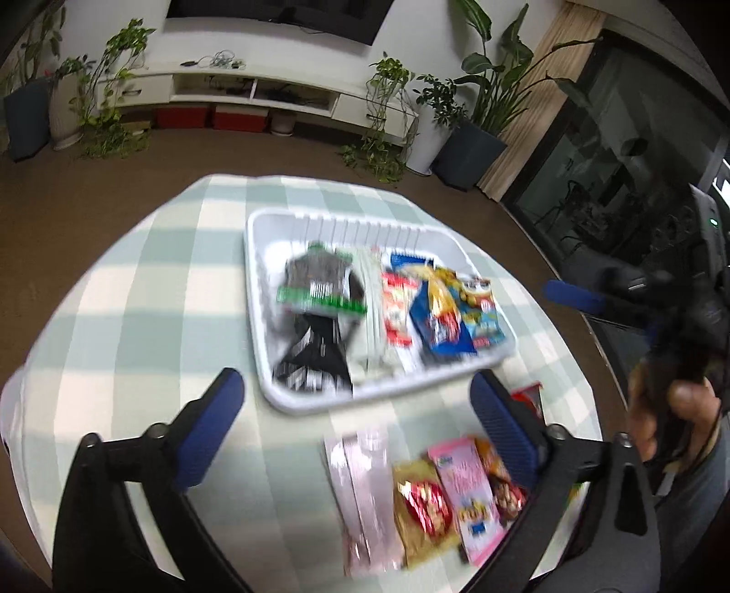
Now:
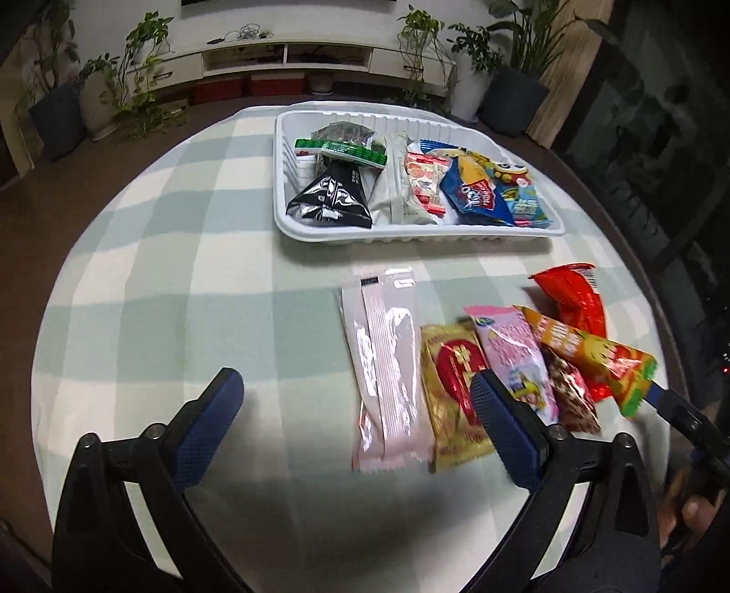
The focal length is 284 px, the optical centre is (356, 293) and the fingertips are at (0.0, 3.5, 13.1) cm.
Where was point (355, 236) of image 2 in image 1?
[336, 403]
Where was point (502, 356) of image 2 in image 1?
[457, 486]
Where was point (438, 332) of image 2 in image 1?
[407, 473]
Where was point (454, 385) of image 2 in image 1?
[419, 514]
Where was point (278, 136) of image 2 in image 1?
[251, 248]
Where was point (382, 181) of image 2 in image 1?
[361, 333]
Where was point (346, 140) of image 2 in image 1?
[326, 284]
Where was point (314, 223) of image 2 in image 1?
[300, 393]
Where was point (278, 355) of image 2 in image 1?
[276, 503]
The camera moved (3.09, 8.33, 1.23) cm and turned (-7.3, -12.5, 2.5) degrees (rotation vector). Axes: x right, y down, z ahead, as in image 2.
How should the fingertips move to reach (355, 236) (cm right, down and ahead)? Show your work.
In image 1: (336, 403)
Lens distortion: small
Corrected for the turn = (336, 403) rotated by (7.3, 12.5, -2.5) degrees = (402, 363)
Parallax in y = 363 - 236 = 127 px
Pixels from centre = 363 - 293 = 70 px
Depth = (focal length * move down - pixels from centre * move ahead) / parallax = (284 * 8.33 - 70 * 1.23) / 127 = (2365.72 - 86.1) / 127 = 2279.62 / 127 = 17.9 cm
Right of the camera = (x - centre x) * depth / focal length = (355 - 356) * 17.9 / 284 = -0.1 cm
Down from the camera = (y - centre y) * depth / focal length = (236 - 293) * 17.9 / 284 = -3.6 cm
From the fingertips = (right, down, depth) - fingertips = (-0.1, -3.6, 17.9) - (0.0, 3.5, 13.1) = (-0.1, -7.1, 4.8) cm
Between the fingers? no
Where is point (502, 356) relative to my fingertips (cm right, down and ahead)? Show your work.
In image 1: (457, 486)
Lens distortion: too large to triangulate
Estimated depth ~ 14.9 cm
Right of the camera ~ 8.6 cm
Down from the camera ~ 3.7 cm
From the fingertips = (right, down, depth) - fingertips = (8.6, 3.7, 14.9) - (0.0, 3.5, 13.1) = (8.6, 0.2, 1.8) cm
Between the fingers? no
